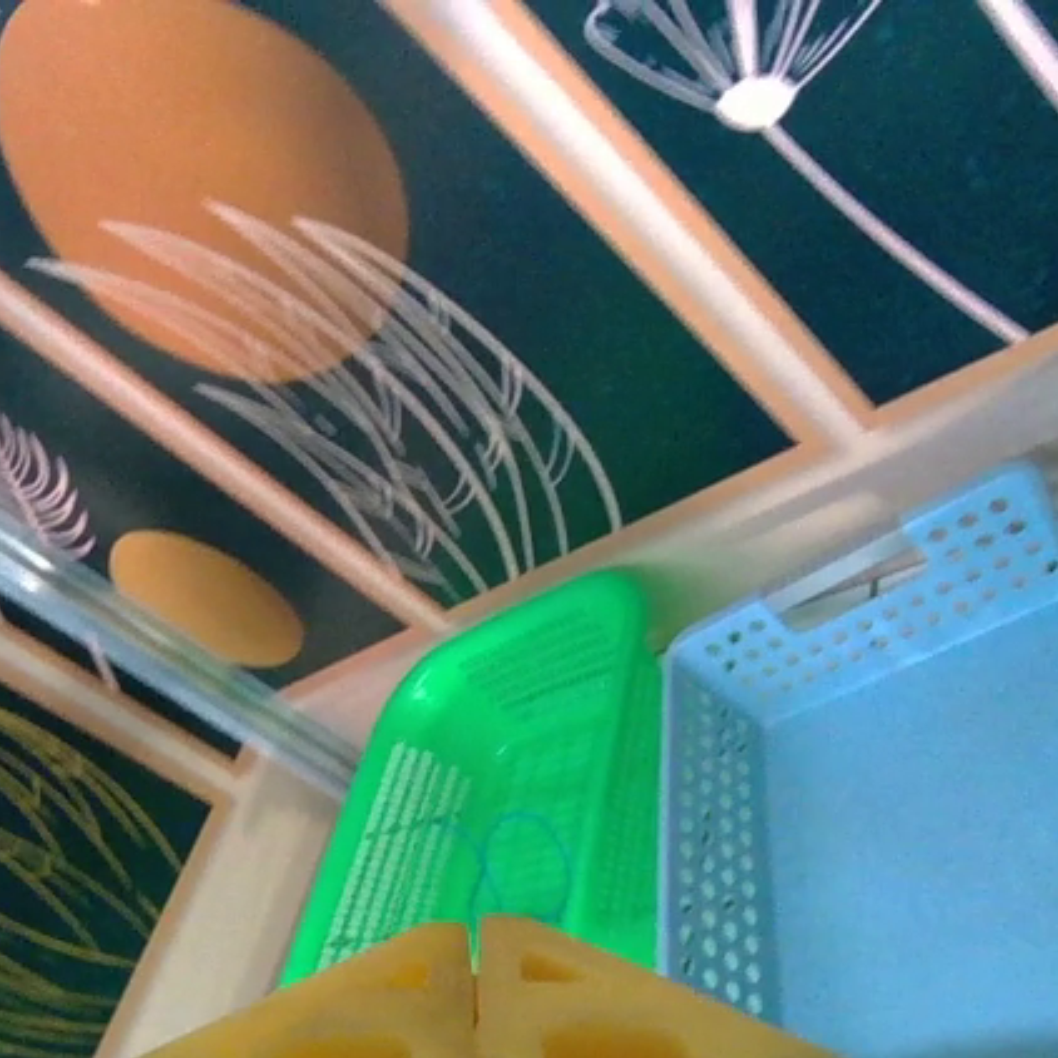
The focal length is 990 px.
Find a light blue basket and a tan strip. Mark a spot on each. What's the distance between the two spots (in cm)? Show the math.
Light blue basket: pixel (933, 858), depth ≈ 45.5 cm
Tan strip: pixel (492, 48), depth ≈ 41.4 cm
Offset in the image plane ≈ 40.7 cm
Depth offset = 45.5 - 41.4 = 4.1 cm
Straight-line distance = √(offset in the image plane² + depth offset²) = √(40.7² + 4.1²) = 40.9 cm
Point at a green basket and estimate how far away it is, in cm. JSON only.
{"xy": [505, 790], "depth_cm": 75.1}
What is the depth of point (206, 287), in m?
0.564
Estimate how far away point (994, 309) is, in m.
0.440
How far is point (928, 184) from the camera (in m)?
0.406
